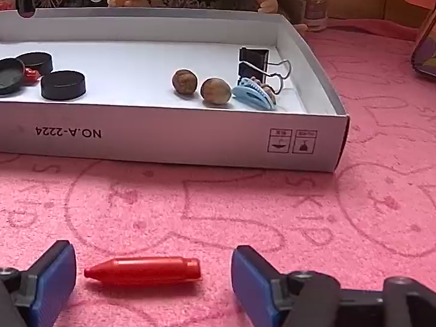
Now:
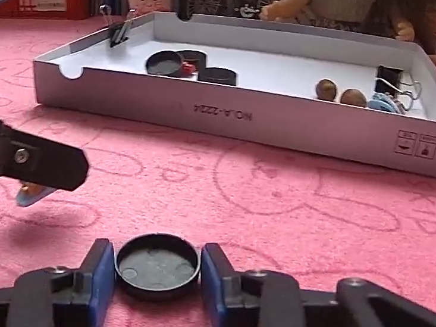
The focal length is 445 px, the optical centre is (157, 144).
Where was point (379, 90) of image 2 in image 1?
[244, 74]
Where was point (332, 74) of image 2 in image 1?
[190, 59]
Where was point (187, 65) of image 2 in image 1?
[30, 72]
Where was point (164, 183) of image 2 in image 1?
[12, 230]
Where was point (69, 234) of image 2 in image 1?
out of view
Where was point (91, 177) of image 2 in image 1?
out of view
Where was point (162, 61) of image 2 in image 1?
[2, 71]
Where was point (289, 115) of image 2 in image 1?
[145, 127]
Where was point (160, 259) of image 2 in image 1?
out of view
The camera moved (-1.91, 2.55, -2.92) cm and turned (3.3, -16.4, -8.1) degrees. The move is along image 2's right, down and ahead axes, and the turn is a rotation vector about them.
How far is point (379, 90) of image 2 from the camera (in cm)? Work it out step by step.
Same point in image 1: (244, 74)
Lens distortion: too large to triangulate
Depth ~ 32.9 cm
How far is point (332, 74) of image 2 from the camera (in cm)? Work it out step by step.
Same point in image 1: (190, 59)
Lens distortion: too large to triangulate
Depth ~ 39.9 cm
